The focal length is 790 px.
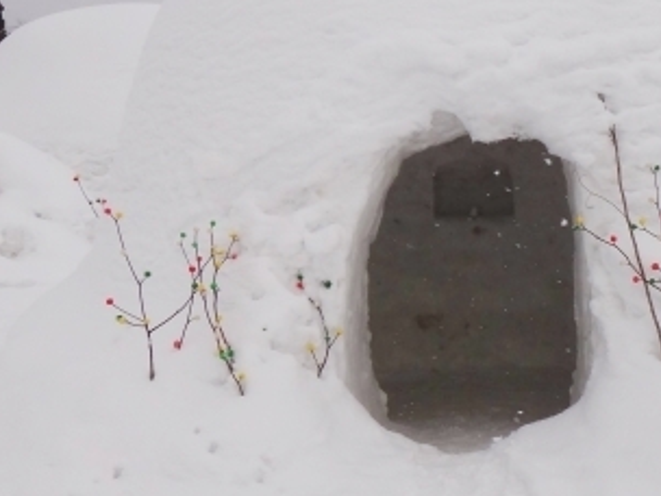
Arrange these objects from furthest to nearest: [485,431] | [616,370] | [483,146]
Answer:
[483,146], [485,431], [616,370]

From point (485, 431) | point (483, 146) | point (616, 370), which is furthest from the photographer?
point (483, 146)

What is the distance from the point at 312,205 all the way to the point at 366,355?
1356 millimetres

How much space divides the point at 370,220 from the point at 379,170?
0.40 meters

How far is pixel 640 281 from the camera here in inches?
158

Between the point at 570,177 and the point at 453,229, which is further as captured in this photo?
the point at 453,229

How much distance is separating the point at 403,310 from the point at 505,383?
1.32 metres

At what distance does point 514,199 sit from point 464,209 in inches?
20.2

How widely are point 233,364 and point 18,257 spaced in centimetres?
798

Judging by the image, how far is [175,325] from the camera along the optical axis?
4483 millimetres

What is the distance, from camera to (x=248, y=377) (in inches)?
164

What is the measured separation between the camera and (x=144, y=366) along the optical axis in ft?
14.3

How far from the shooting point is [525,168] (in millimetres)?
7467

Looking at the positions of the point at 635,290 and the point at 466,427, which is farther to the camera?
the point at 466,427

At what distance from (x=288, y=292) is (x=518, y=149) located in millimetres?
3787

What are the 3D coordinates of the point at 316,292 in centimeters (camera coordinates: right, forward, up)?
(-6, 432, -23)

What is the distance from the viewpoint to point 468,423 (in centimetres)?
561

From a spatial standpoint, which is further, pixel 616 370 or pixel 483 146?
pixel 483 146

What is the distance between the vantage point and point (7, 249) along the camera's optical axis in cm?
1142

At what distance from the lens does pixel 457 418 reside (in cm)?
579

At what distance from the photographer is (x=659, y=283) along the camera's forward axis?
394 cm

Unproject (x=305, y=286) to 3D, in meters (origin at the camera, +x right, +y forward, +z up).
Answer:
(-0.12, 4.33, -0.20)

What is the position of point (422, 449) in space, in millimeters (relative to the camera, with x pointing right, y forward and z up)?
(509, 4411, -1077)
